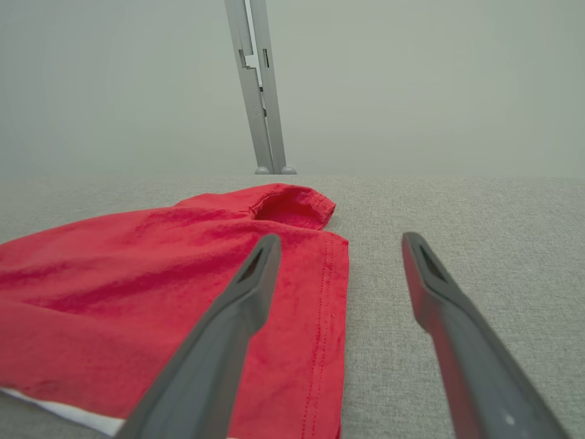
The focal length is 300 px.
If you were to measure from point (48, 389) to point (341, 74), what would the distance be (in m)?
0.651

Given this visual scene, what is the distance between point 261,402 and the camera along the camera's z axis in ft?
0.525

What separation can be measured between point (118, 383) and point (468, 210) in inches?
12.98

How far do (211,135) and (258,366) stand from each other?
671 mm

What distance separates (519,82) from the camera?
0.568m

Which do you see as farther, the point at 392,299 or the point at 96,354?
the point at 392,299

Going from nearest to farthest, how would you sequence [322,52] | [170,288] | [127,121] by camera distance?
[170,288]
[322,52]
[127,121]

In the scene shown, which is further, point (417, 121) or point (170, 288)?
point (417, 121)

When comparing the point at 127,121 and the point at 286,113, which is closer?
the point at 286,113

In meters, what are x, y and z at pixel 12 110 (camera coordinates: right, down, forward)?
(-0.704, -0.275, 0.808)

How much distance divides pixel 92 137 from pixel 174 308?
31.46 inches

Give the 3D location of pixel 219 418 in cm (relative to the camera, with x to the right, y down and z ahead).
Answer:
(-1.5, 4.1, 6.4)

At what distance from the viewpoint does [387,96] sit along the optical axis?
633mm

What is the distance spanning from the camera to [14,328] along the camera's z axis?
0.168m

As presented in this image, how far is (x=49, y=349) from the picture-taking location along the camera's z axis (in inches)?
6.54

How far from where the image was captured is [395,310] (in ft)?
0.686

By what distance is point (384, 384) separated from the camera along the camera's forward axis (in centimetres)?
17.0

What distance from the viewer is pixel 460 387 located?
5.9 centimetres

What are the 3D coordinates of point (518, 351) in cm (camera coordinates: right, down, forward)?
(14.3, 8.4, 17.3)

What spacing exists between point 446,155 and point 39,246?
72.8 centimetres

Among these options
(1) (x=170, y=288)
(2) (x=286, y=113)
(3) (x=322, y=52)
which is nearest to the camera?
(1) (x=170, y=288)

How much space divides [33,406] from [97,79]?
0.748 m

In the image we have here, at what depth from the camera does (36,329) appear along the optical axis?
0.169 m
